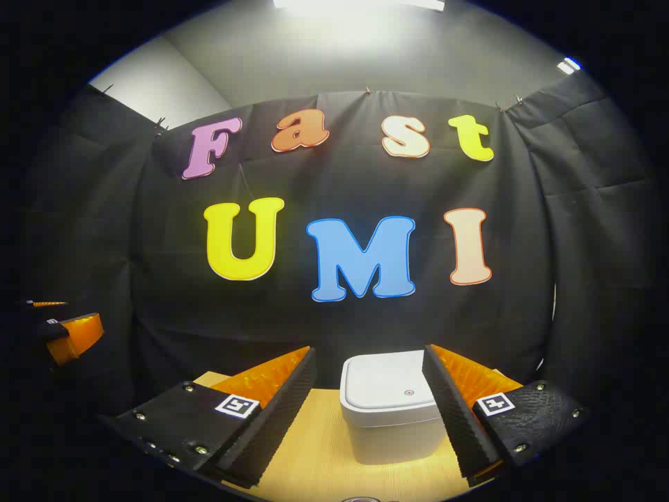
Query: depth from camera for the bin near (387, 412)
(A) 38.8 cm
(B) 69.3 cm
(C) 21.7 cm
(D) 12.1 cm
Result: C
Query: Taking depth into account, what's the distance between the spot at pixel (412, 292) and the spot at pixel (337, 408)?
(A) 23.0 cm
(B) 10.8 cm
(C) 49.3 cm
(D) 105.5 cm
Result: C
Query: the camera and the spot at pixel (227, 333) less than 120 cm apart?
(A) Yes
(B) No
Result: A
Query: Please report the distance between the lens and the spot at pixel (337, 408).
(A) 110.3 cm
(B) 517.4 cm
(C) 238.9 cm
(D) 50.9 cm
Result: D
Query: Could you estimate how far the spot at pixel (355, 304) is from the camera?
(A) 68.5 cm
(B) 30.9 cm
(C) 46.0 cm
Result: A
